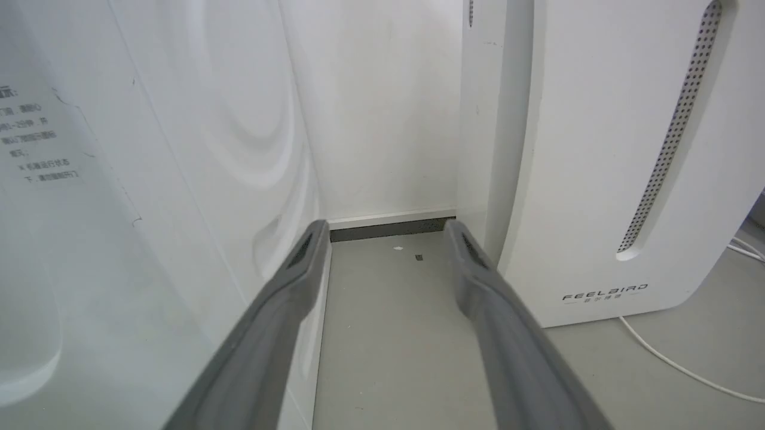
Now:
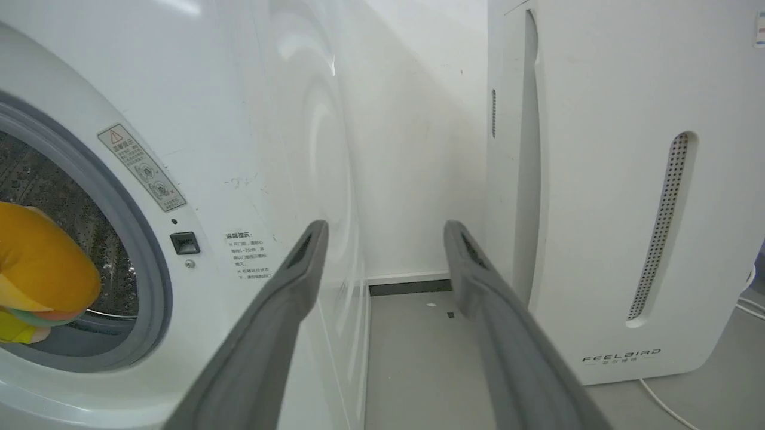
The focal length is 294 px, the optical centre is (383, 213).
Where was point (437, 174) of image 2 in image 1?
[403, 94]
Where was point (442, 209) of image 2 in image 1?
[411, 144]
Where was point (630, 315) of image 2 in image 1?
[620, 247]
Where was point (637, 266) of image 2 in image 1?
[639, 185]
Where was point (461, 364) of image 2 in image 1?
[429, 309]
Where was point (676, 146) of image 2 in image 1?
[707, 20]
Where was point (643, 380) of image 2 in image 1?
[623, 317]
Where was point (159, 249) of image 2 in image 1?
out of view
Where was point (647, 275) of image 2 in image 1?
[647, 197]
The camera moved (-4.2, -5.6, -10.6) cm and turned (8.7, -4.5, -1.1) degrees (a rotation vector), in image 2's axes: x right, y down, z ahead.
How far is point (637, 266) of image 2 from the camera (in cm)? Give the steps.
Match in image 1: (639, 185)
Lens distortion: small
Corrected for the turn = (639, 185) rotated by (-8.7, 4.5, 1.1) degrees = (682, 235)
Disparity in x = 682 - 637 = 45 px
Pixels from centre = 682 - 383 = 299 px
Depth = (focal length × move right - pixels from centre × move ahead) / disparity = (294 × (-4.2) - 299 × (-10.6)) / 45 = (-1234.8 - (-3169.4)) / 45 = 1934.6 / 45 = 43.0 cm
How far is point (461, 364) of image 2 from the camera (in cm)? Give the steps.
Match in image 1: (429, 309)
Lens distortion: small
Corrected for the turn = (429, 309) rotated by (-8.7, 4.5, 1.1) degrees = (454, 365)
Disparity in x = 454 - 461 = -7 px, too small to triangulate
Depth by eye ≈ 65.8 cm
